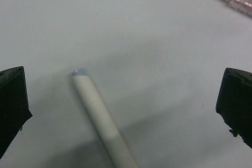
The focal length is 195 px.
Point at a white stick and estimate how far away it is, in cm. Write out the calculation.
Position in the image: (102, 121)
Edges: (95, 129), (113, 119)
Size in the image = √((113 - 95)² + (129 - 119)²) = 21 px
Real size ≈ 1.4 cm
Depth = focal length · real size / size in the image = 195 · 1.4 / 21 = 13.0 cm
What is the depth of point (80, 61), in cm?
15.9
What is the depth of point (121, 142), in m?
0.131
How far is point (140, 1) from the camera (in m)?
0.180
